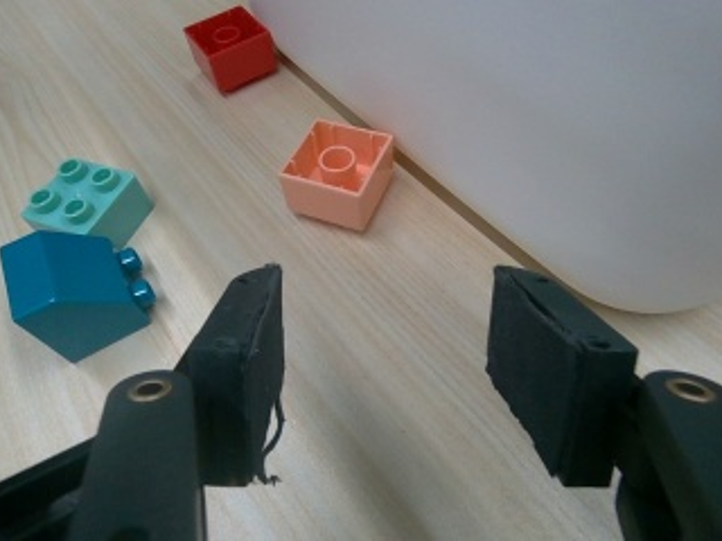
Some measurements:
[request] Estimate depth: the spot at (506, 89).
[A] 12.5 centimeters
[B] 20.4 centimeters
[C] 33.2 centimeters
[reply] [A] 12.5 centimeters
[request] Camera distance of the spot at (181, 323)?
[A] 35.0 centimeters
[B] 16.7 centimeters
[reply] [B] 16.7 centimeters
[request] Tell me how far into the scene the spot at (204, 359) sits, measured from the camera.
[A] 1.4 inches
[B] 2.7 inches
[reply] [B] 2.7 inches
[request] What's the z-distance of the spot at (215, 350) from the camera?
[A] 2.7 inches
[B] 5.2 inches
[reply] [A] 2.7 inches
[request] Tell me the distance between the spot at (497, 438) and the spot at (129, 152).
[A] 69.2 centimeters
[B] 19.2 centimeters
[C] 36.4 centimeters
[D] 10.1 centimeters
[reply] [B] 19.2 centimeters
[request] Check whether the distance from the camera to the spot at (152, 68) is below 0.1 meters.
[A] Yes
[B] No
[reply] [B] No
